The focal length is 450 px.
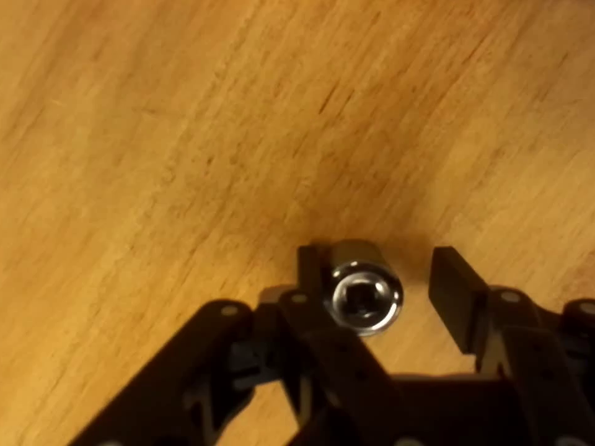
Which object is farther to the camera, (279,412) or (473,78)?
(279,412)

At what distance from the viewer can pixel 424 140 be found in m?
0.164

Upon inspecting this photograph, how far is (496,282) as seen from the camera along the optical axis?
0.176 m

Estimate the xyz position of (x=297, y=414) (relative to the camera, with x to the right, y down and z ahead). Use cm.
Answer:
(0.0, 4.8, 11.4)

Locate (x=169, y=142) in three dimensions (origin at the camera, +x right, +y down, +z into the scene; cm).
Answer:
(-4.6, -2.9, 16.3)

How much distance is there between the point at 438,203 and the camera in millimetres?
169

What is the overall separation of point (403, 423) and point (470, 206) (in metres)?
0.115

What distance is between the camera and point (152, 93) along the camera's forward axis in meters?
0.160

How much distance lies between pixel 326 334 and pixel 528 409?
41 millimetres

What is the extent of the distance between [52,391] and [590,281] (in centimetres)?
21.7

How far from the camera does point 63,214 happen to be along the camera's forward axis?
0.552 ft

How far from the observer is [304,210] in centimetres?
16.9

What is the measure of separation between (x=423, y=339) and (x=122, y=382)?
0.121m

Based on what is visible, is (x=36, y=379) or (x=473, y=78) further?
(x=36, y=379)

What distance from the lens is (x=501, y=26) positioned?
0.513 feet

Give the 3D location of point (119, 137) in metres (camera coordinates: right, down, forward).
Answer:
(-0.063, -0.031, 0.163)

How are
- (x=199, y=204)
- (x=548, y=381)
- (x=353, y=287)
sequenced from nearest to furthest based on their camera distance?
(x=548, y=381) → (x=353, y=287) → (x=199, y=204)

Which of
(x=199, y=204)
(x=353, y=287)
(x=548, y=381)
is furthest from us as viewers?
(x=199, y=204)

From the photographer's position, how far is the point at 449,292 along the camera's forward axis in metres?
0.153

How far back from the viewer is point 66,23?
0.507 feet

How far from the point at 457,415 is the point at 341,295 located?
2.58 inches

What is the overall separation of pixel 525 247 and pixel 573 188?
0.090 ft
